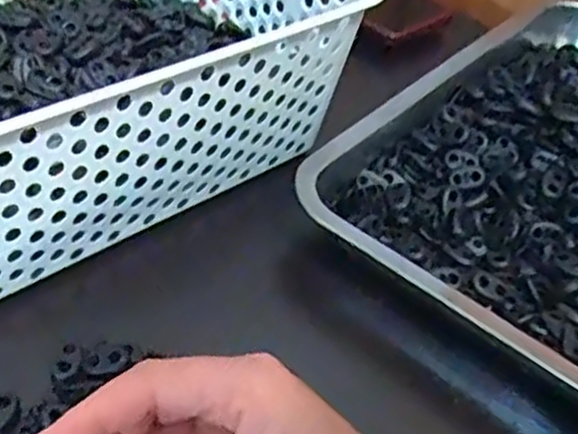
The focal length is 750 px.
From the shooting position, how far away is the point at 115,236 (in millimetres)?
397

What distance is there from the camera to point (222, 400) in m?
0.24

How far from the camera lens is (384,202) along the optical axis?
43.2cm

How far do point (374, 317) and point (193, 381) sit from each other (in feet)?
0.63

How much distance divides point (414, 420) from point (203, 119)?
19.2 centimetres

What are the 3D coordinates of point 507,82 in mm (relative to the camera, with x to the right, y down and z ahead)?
(151, -92, 545)

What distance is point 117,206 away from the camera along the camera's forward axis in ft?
1.24

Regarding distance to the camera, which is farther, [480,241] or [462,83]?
[462,83]

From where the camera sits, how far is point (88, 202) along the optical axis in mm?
356

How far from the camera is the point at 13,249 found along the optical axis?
342mm

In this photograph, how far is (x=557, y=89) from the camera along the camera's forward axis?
0.52 metres

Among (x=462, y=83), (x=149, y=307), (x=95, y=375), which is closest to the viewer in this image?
(x=95, y=375)

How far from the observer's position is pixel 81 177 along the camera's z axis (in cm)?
34.2

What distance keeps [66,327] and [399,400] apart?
0.18 metres

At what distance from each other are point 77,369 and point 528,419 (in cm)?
22.0

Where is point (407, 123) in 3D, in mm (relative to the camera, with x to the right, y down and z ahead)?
(74, -58, 489)

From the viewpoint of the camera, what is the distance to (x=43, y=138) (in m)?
0.31

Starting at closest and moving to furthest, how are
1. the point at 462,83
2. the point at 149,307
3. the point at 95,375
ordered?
1. the point at 95,375
2. the point at 149,307
3. the point at 462,83

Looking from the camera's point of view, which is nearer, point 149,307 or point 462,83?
point 149,307

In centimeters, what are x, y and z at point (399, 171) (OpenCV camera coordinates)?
(6.5, -2.6, 45.6)

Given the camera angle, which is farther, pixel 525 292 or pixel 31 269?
pixel 525 292

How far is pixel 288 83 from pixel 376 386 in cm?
17.2

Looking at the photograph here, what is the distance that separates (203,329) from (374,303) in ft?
0.32
